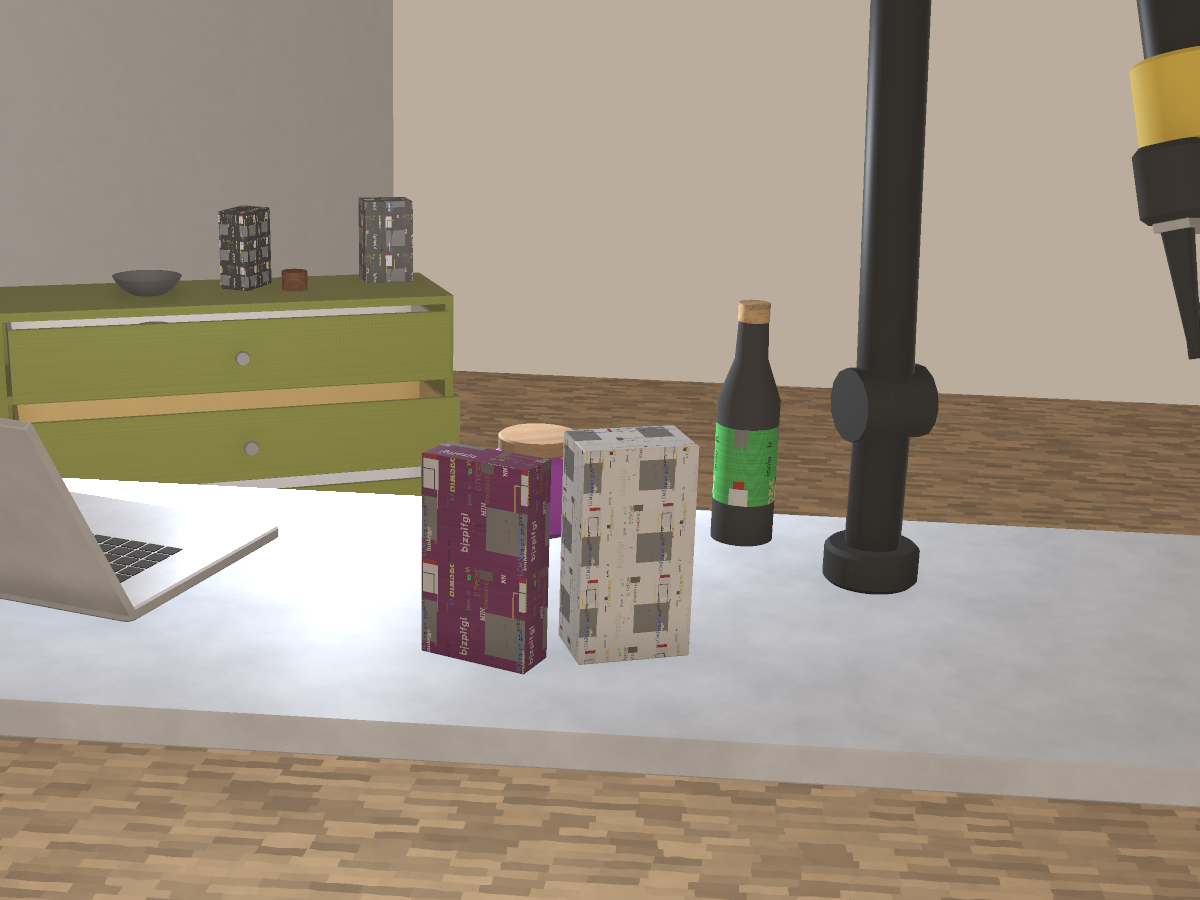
**Question:** Camera distance of the bottle?
**Answer:** 1.52 m.

**Question:** wondering how long the bottle is
**Answer:** 0.24 m.

**Question:** Ignore everything else; how wide is the box at (485,555)?
**Answer:** 0.10 m.

**Question:** I'm curious how long the box at (485,555) is.
**Answer:** 0.17 m.

**Question:** Exceeds 0.034 m in width: the bottle? Reply YES or NO.
**Answer:** YES.

